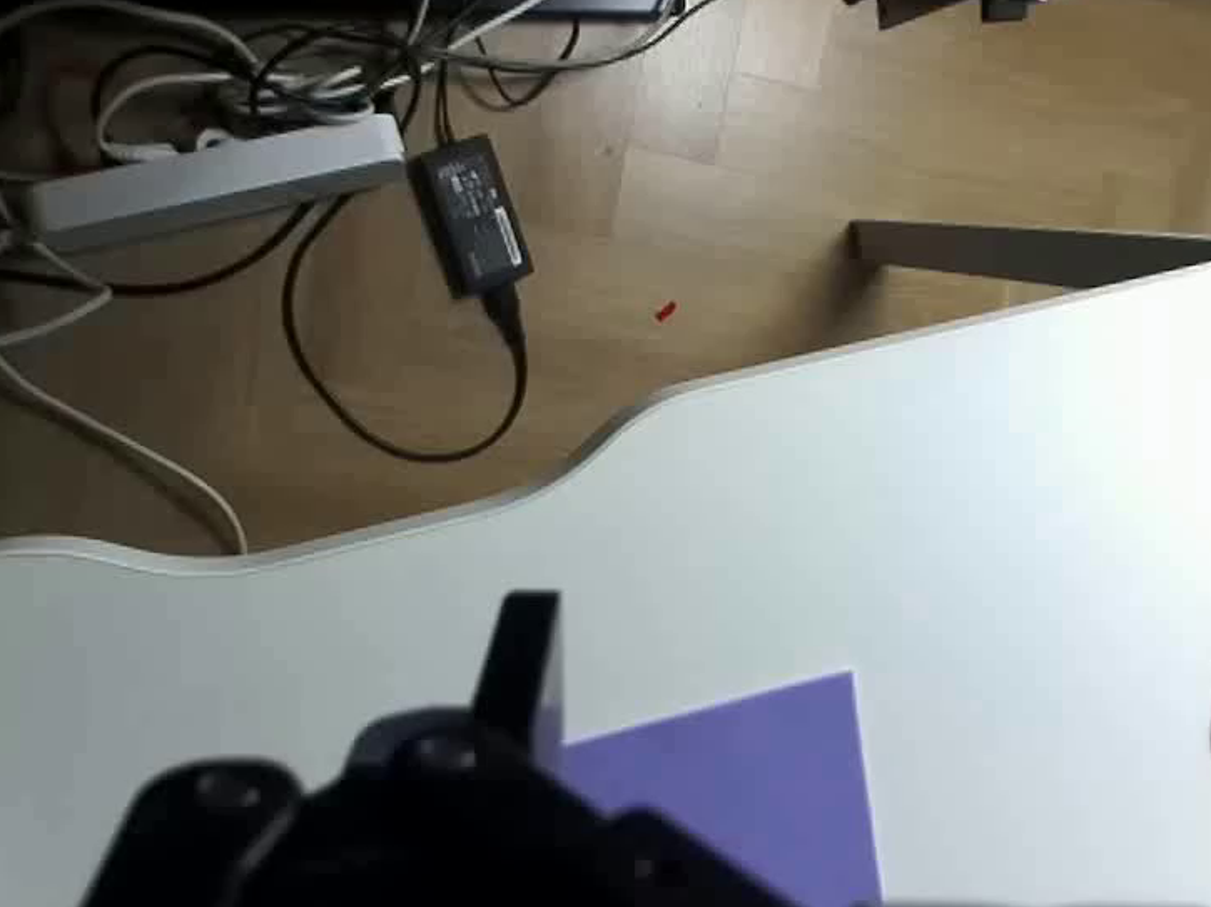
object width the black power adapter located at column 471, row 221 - 8.3cm
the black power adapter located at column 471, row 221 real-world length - 14.1cm
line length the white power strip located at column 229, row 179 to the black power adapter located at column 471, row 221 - 24.6cm
